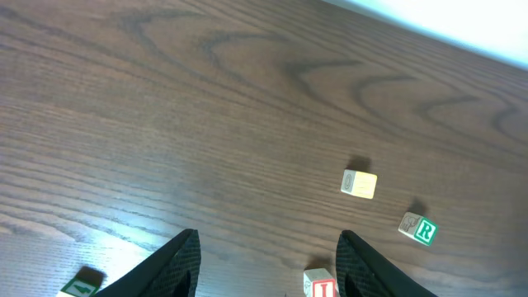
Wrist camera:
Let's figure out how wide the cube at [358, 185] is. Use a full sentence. To grasp the cube at [358, 185], the gripper must open about 3.9 centimeters.
